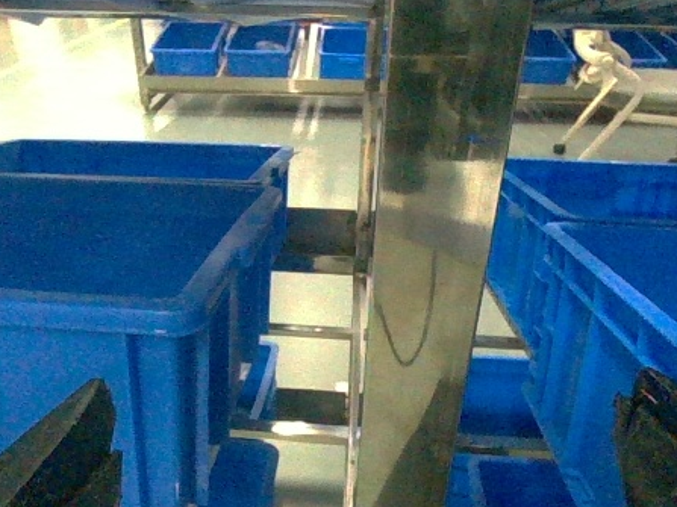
Say the depth of the spot at pixel [500, 292]. Answer in centimetres. Tell me briefly.
=> The depth of the spot at pixel [500, 292] is 81.6 cm.
Quick check: how far is the spot at pixel [611, 368] from the spot at pixel [197, 472] (centimetres)? Tell me briefly.
=> Going straight from the spot at pixel [611, 368] to the spot at pixel [197, 472] covers 28.6 cm.
What's the z-distance of the spot at pixel [611, 368] from the camera (centimetres)? Tell me briefly.
=> The range from the camera to the spot at pixel [611, 368] is 41.9 cm.
